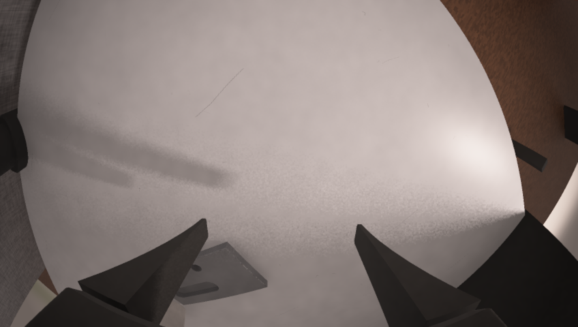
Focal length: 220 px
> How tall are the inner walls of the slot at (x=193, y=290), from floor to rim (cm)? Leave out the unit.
0.8
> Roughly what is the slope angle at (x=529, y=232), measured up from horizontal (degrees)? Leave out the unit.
90
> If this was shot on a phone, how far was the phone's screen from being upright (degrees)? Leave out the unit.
65
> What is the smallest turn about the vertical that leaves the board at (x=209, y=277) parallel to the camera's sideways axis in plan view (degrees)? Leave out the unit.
27
